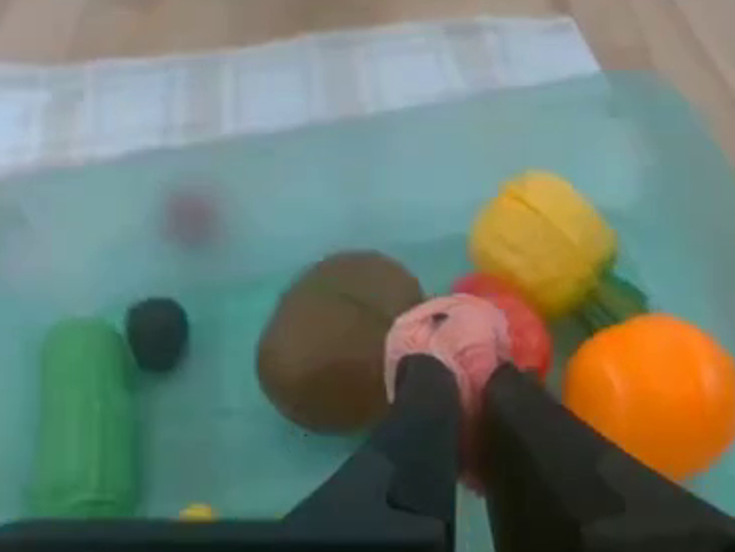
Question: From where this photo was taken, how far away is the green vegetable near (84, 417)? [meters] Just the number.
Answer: 0.210

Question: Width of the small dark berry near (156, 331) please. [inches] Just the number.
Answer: 0.8

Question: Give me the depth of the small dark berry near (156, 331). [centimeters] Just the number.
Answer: 23.8

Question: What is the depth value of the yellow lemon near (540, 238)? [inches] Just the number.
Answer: 9.0

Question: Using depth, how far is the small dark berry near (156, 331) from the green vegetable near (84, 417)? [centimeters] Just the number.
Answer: 4.1

